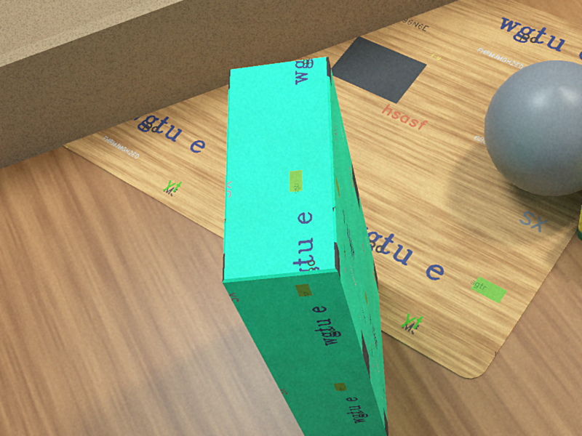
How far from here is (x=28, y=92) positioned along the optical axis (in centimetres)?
50.6

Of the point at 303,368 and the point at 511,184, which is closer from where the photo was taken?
the point at 303,368

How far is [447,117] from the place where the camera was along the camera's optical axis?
50.6 centimetres

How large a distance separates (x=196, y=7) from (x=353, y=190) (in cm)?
18.0

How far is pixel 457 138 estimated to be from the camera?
498 mm

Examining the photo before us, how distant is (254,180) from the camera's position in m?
0.298

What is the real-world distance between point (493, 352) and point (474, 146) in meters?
0.120

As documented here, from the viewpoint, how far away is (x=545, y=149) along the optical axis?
421 millimetres

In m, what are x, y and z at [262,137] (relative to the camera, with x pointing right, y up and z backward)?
(-0.010, 0.027, -0.307)

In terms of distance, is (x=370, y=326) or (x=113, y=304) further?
(x=113, y=304)

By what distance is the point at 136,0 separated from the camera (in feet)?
1.965

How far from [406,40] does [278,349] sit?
27.5 cm

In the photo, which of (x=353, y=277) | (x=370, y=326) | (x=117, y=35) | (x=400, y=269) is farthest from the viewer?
(x=117, y=35)

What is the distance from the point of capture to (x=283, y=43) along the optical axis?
0.535 m

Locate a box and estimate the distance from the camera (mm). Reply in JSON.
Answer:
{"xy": [303, 248], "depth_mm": 281}

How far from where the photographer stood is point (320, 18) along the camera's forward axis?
1.731 ft

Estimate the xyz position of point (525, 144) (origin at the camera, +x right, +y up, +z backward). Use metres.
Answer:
(0.109, 0.034, -0.425)

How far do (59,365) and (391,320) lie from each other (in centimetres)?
17.3
